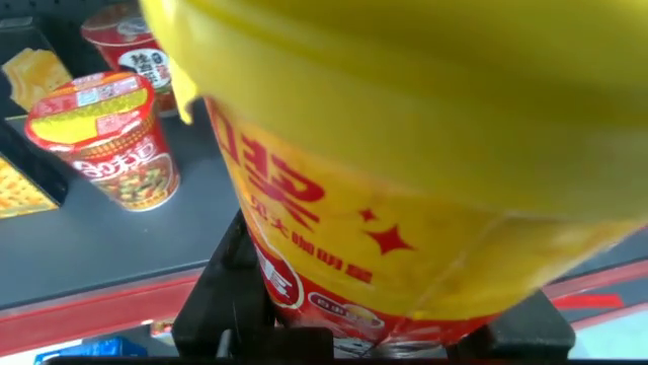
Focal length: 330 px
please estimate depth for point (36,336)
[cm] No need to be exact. 27
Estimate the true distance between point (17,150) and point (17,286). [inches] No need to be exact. 4
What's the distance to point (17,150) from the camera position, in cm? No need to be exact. 28
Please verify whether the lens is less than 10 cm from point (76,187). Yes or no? no
